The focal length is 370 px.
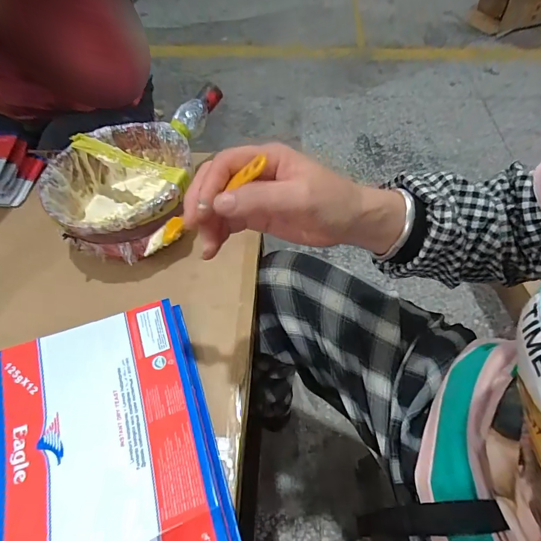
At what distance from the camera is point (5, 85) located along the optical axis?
745 mm

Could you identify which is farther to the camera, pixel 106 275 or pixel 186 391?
pixel 106 275

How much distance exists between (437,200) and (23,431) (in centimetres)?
45.6

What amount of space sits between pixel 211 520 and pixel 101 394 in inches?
6.95

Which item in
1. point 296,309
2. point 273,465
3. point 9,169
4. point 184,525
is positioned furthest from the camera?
point 273,465

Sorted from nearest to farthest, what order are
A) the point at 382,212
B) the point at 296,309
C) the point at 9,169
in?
the point at 382,212
the point at 296,309
the point at 9,169

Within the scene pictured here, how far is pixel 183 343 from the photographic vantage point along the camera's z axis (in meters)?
0.431

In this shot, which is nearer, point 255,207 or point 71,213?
point 255,207

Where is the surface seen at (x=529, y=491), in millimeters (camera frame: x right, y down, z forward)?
(148, 126, 212)

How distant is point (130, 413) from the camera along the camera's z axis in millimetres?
388

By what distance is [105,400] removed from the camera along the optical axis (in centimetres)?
39.8

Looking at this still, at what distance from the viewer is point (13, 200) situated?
59.3cm

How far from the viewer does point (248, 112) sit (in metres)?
2.161

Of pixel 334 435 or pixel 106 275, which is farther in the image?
pixel 334 435

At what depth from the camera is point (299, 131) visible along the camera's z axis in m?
1.982

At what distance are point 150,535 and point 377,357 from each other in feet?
0.977

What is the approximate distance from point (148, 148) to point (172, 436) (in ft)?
1.351

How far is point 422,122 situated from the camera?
1.987m

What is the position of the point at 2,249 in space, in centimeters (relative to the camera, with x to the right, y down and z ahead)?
(-37.5, -2.9, 51.7)

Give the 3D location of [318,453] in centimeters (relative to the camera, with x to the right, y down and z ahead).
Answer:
(13.4, 50.6, 102.2)

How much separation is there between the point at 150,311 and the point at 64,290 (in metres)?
0.159

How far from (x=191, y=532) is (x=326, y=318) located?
0.882 feet

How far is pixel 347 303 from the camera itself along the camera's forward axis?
473mm
